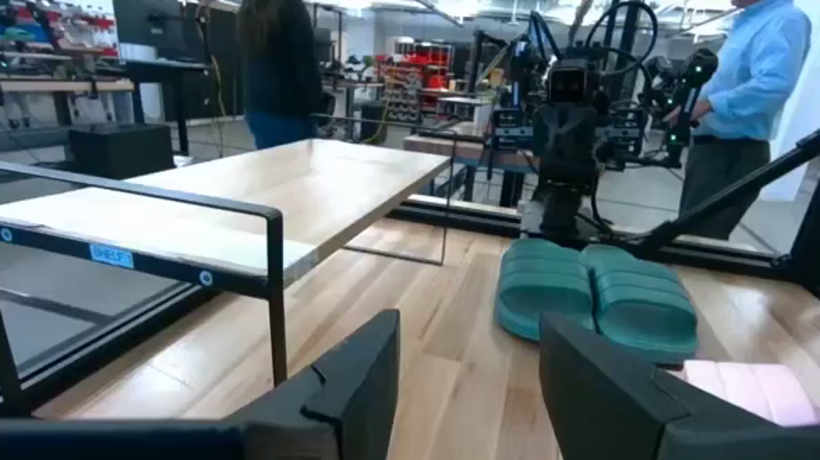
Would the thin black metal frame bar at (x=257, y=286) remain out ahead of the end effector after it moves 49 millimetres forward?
Yes.

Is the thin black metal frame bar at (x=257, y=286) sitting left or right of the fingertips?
Left.

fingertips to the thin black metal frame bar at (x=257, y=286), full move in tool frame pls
93 millimetres to the left; 30 millimetres down; 93 millimetres forward.

